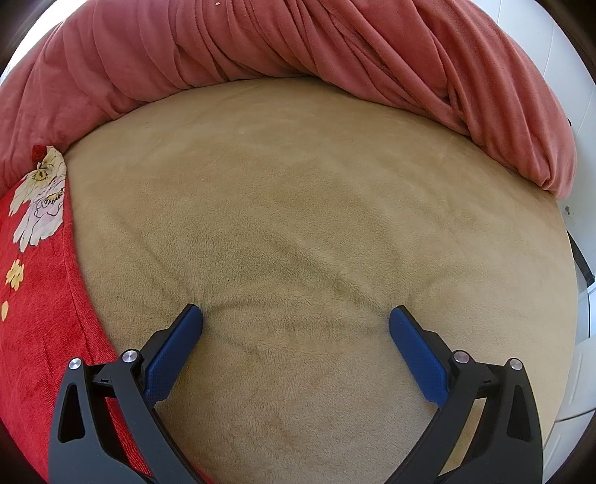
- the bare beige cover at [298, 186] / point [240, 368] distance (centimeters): 9.6
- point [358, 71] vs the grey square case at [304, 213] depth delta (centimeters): Not in this picture.
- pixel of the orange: Not in frame.
